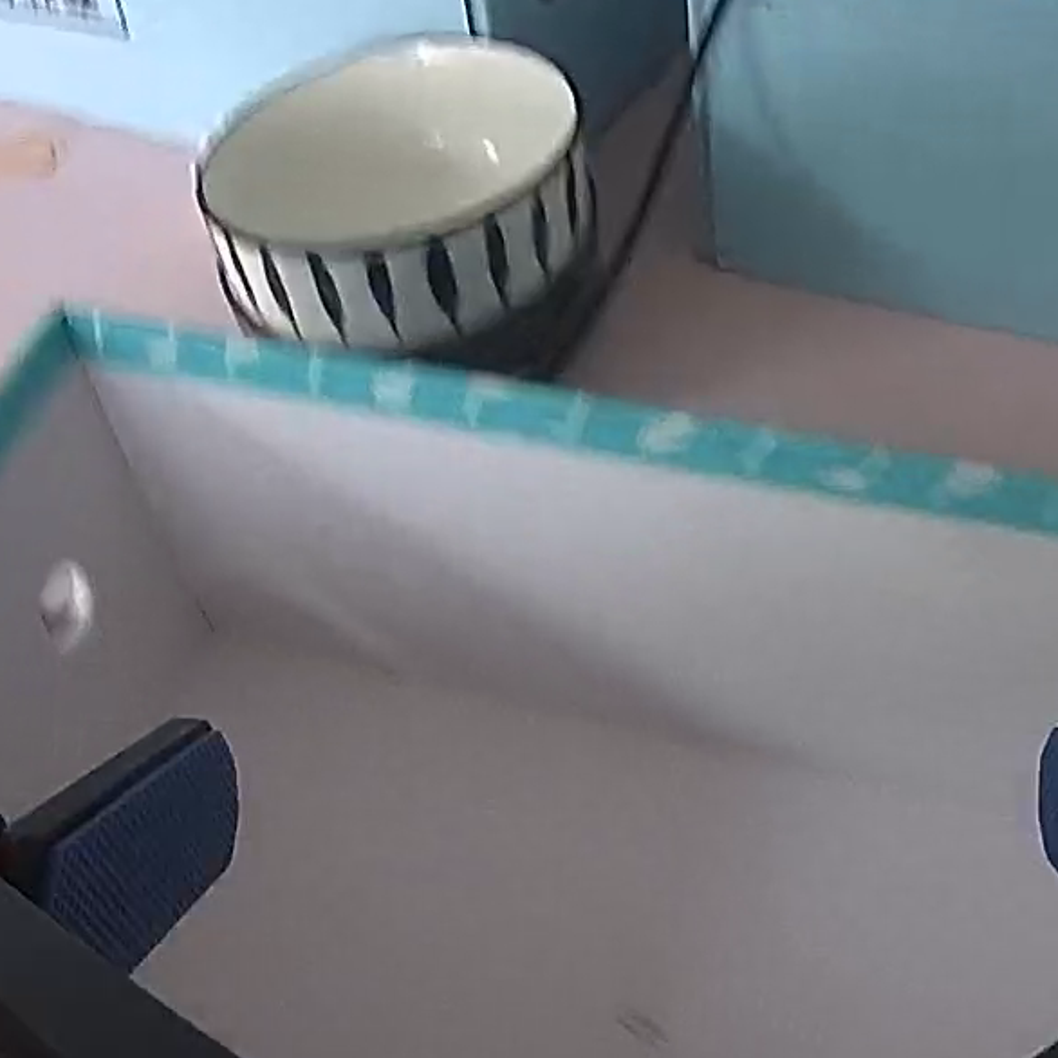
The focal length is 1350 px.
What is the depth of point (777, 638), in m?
0.270
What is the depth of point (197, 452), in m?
0.285
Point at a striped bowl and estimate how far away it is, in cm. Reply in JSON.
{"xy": [392, 192], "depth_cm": 40.0}
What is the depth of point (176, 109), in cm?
49.2
